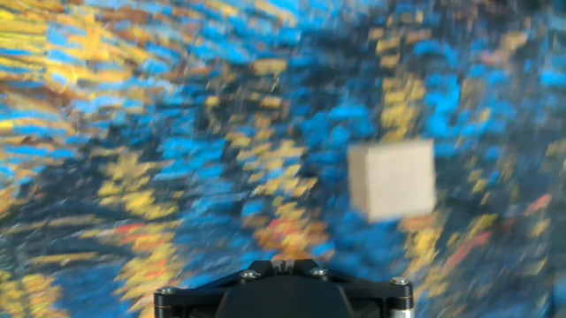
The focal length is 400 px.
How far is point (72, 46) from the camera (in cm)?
35.6
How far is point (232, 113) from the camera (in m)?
0.382
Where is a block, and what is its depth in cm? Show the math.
Position in the image: (392, 175)
Opposite edges: (349, 184), (434, 177)
Span in the image = √((434 - 349)² + (184 - 177)²) = 85 px
True span ≈ 7.9 cm
Distance = focal length × true span / span in the image = 400 × 7.9 / 85 = 37.2 cm
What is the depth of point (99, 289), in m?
0.385
